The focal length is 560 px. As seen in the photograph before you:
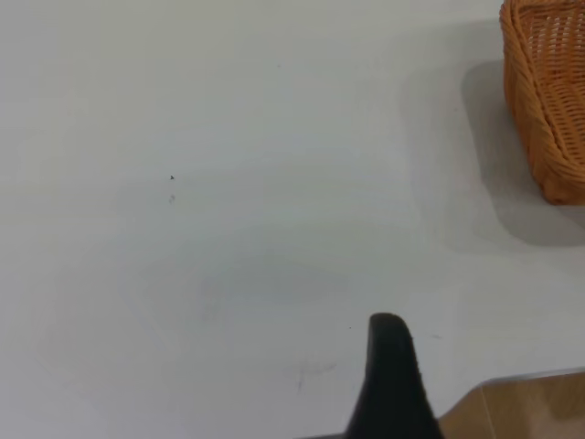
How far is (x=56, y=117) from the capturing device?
1.697 feet

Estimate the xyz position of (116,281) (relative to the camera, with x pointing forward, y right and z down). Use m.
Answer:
(0.443, -0.143, 0.044)

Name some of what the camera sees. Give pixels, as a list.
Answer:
- basket (548, 101)

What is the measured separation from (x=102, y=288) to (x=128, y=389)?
83 mm

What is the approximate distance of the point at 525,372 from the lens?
0.417 metres

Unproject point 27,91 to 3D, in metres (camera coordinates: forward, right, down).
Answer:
(0.531, -0.254, -0.127)

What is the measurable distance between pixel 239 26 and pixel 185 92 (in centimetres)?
10.0

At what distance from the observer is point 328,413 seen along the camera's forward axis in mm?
88

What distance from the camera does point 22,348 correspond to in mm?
418

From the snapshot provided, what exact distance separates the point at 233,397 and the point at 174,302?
0.287 feet

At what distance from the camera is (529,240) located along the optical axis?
468mm

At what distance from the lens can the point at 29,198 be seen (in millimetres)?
477

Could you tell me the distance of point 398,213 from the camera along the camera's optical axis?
1.567 feet

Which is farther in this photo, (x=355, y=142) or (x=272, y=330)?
(x=355, y=142)

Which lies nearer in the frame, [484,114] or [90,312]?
[90,312]

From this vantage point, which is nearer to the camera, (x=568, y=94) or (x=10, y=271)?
(x=10, y=271)

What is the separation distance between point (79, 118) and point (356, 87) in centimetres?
26.0

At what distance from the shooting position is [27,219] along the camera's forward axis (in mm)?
468
